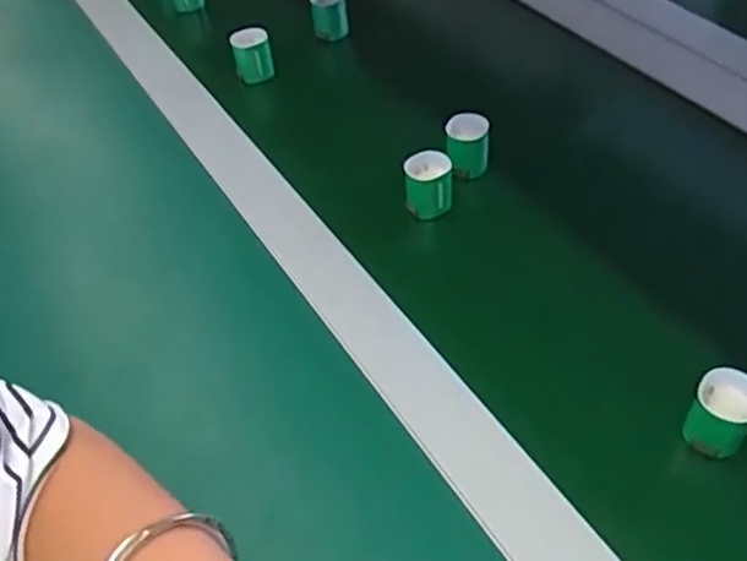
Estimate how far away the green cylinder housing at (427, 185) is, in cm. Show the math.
Edge pixels: (427, 149), (427, 220)
Physical size ≈ 4.8 cm
Size in pixels = 220 − 149 = 71 px
Focal length ≈ 740 px
Distance from the camera = focal length × physical size / size in pixels = 740 × 4.8 / 71 = 50.0 cm
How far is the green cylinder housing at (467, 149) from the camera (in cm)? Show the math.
Edge pixels: (467, 112), (467, 179)
Physical size ≈ 4.7 cm
Size in pixels = 179 − 112 = 67 px
Distance from the camera = focal length × physical size / size in pixels = 740 × 4.7 / 67 = 51.9 cm
